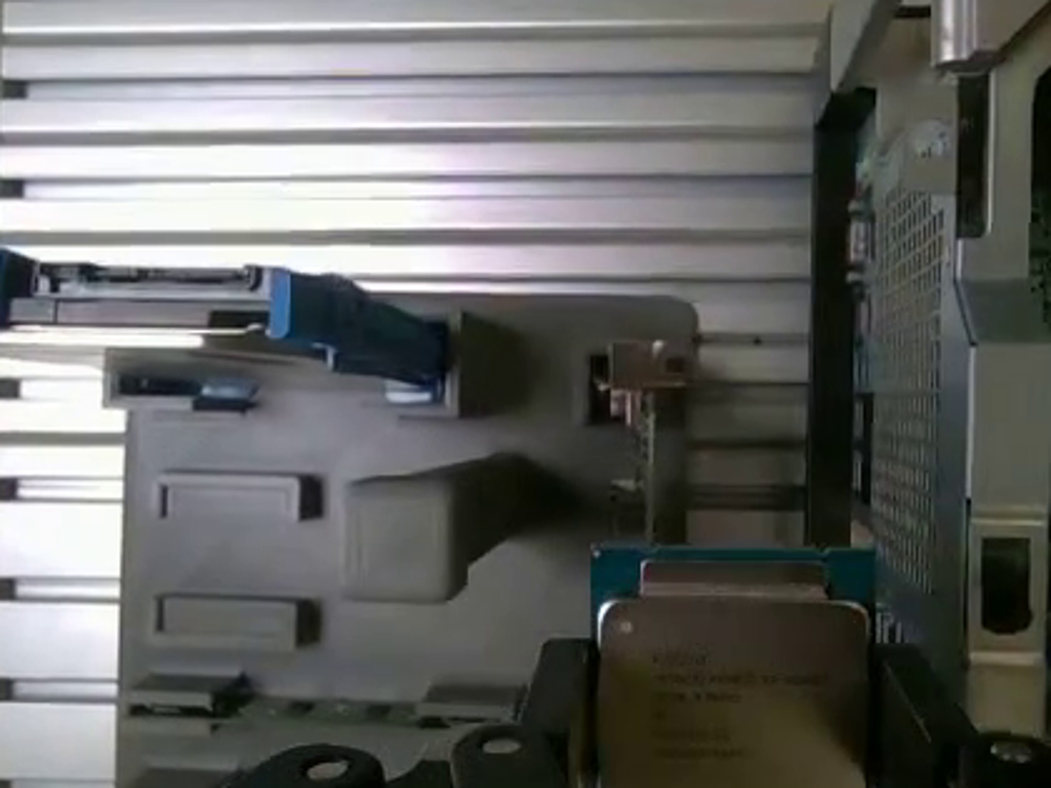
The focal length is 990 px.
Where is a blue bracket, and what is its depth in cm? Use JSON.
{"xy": [326, 313], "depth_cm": 22.9}
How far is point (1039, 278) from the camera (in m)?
0.352
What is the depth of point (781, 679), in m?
0.139
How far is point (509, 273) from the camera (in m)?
0.381
